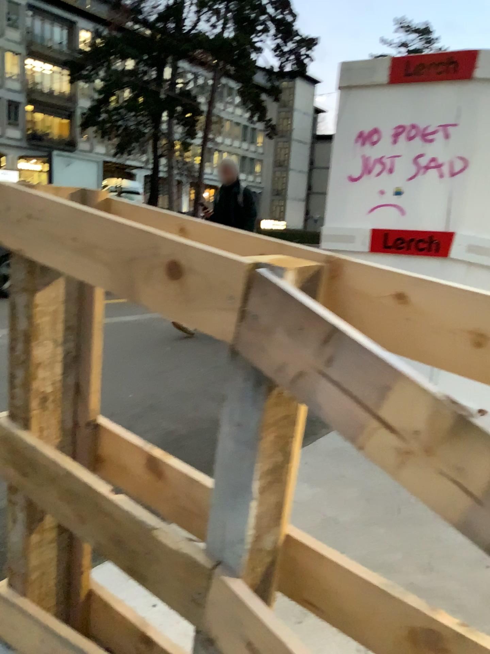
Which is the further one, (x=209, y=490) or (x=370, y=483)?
(x=370, y=483)

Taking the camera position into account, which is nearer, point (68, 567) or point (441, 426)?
point (441, 426)

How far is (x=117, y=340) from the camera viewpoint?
4.44 meters

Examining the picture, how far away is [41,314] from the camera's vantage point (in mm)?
1156

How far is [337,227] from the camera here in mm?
3582

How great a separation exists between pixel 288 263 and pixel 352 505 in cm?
162

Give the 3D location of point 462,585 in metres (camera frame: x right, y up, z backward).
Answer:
(0.72, -0.88, -1.79)

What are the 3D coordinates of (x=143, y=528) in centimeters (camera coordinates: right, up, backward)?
(-19, -38, -99)

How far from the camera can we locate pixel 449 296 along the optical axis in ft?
2.62

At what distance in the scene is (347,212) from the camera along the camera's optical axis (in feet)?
11.6

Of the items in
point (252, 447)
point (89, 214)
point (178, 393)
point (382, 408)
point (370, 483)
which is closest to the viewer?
point (382, 408)

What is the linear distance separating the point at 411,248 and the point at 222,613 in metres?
2.76

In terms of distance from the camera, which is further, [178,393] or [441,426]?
[178,393]

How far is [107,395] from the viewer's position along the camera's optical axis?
3.38m

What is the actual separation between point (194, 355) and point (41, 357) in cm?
293

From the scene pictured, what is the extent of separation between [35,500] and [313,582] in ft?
1.92

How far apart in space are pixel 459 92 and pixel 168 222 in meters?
2.67

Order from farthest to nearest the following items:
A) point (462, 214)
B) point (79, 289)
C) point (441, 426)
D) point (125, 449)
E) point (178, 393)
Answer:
point (178, 393) → point (462, 214) → point (125, 449) → point (79, 289) → point (441, 426)

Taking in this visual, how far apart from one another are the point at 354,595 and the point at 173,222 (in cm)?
74

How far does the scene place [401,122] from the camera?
3.26 metres

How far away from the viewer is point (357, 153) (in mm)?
3447

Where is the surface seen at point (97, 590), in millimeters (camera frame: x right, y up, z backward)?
(-414, -761, -1526)

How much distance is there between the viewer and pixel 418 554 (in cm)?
194
